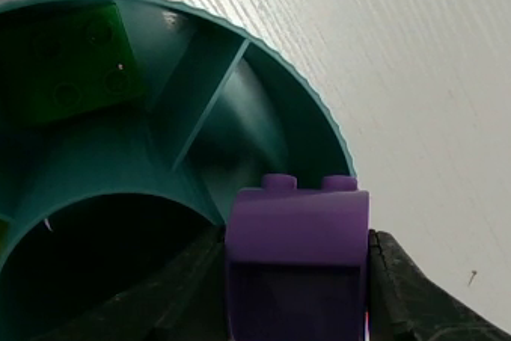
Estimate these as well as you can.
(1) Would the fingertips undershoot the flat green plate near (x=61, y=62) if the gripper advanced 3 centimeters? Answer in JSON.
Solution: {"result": true}
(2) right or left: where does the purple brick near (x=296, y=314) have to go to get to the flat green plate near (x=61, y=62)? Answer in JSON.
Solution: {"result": "left"}
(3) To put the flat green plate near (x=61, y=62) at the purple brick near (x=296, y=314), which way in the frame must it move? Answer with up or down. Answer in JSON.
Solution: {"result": "down"}
